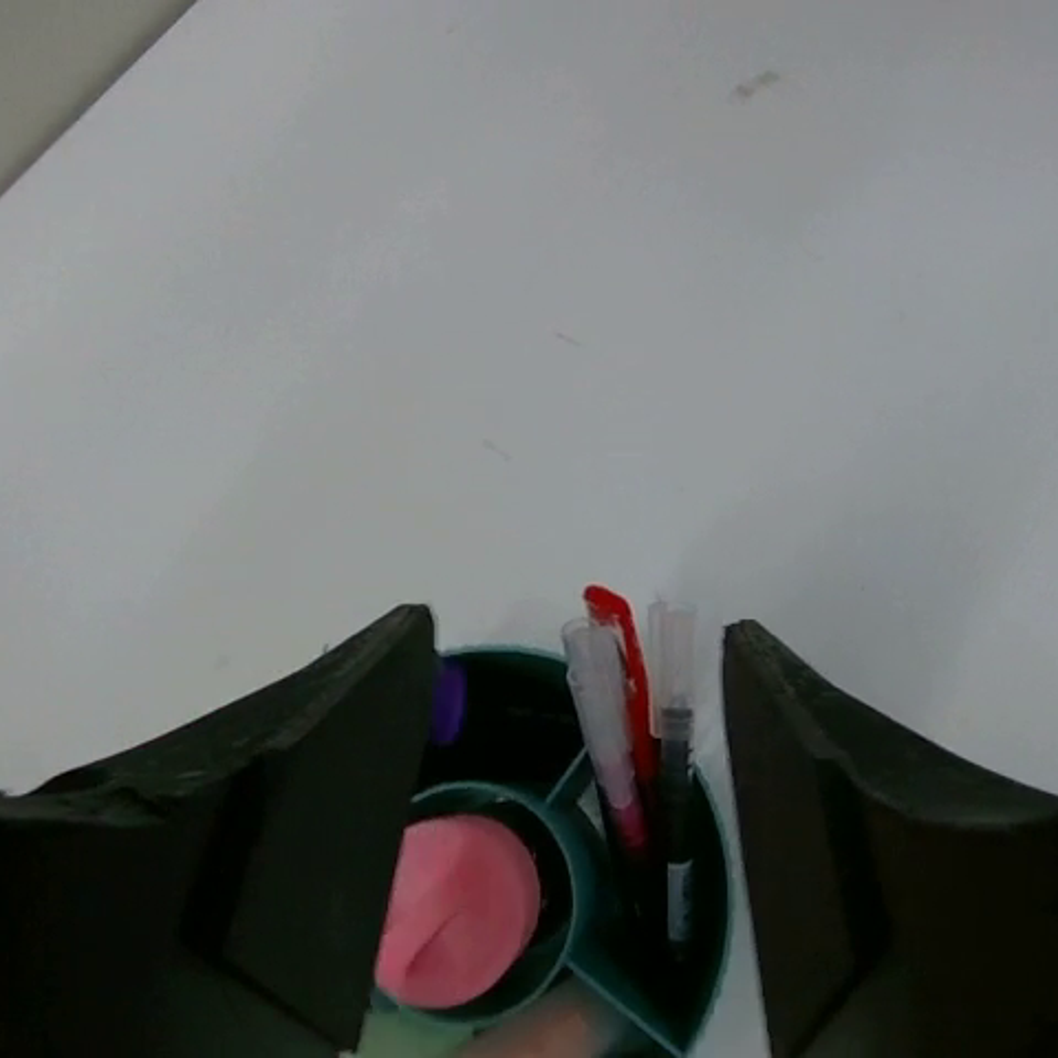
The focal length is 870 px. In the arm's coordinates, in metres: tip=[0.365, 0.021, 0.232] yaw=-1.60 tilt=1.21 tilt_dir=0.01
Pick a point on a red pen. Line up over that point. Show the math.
Red pen: at (640, 704)
Going straight down, the gripper lands at: (620, 704)
Gap right in the picture ≈ 0.004 m
Gap up in the picture ≈ 0.002 m
Picture right, in the arm's axes = (cos(yaw), sin(yaw)) = (cos(-1.60), sin(-1.60)) = (-0.029, -1.000)
Picture up, in the arm's axes = (-sin(yaw), cos(yaw)) = (1.000, -0.029)
Move = gap right × picture right + gap up × picture up = 0.004 × (-0.029, -1.000) + 0.002 × (1.000, -0.029) = (0.002, -0.004) m
Target = tip + move = (0.365, 0.021) + (0.002, -0.004) = (0.367, 0.017) m
Distance to move = √(0.002² + (-0.004)²) = 0.004 m
Lined up before the move (within 0.02 m)? 0.004 < 0.02, so yes
